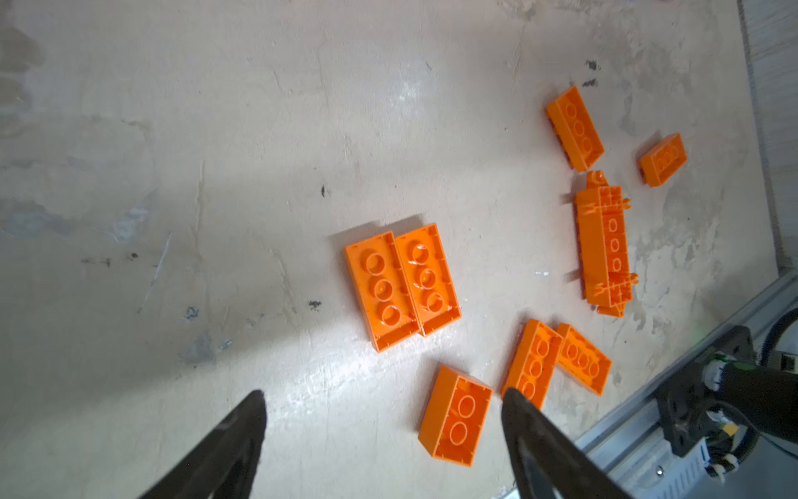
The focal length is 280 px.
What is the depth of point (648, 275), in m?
0.298
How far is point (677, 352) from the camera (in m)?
0.312
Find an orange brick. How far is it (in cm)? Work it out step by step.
Pixel: (458, 404)
Endpoints: (426, 407), (483, 424)
Size in pixels = √((483 - 426)² + (424 - 407)²) = 59 px
Real size ≈ 3.8 cm
Distance from the camera = focal length × real size / size in pixels = 280 × 3.8 / 59 = 18.0 cm
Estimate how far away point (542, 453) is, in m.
0.077
